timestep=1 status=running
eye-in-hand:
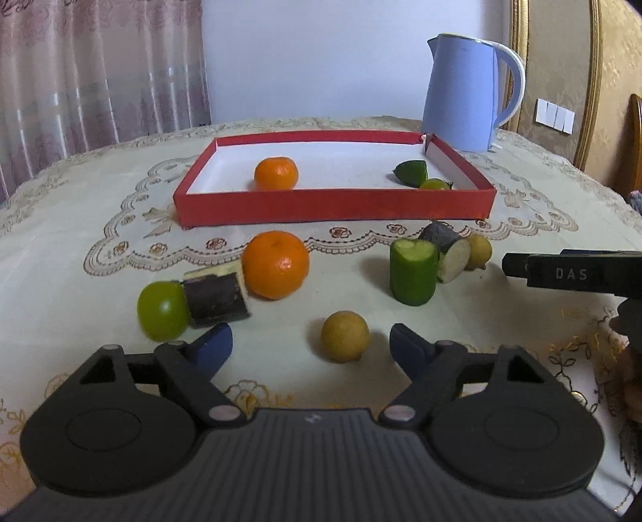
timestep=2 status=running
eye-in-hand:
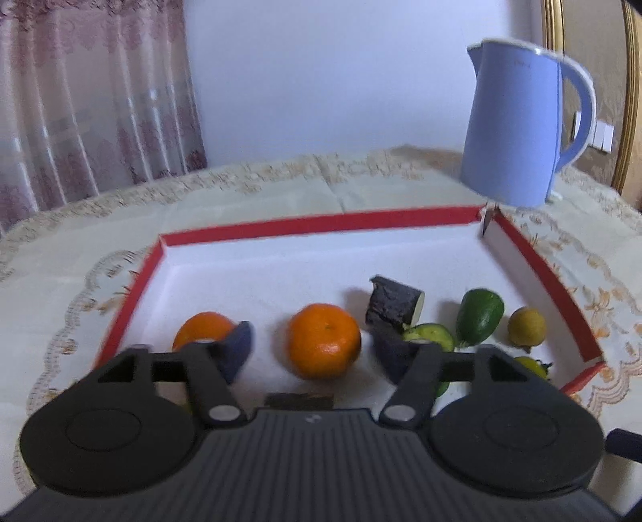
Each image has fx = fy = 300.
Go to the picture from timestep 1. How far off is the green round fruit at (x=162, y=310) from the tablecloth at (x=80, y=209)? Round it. approx. 0.28 meters
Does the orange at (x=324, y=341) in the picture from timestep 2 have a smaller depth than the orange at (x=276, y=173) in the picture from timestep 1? yes
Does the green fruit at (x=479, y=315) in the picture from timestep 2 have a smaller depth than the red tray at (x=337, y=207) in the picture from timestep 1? yes
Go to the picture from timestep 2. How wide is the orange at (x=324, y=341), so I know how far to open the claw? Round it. approx. 0.04 meters
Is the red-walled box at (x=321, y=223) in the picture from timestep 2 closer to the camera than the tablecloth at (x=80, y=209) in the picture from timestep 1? yes
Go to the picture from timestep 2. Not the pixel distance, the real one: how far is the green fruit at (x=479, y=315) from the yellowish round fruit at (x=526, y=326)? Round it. approx. 0.04 meters
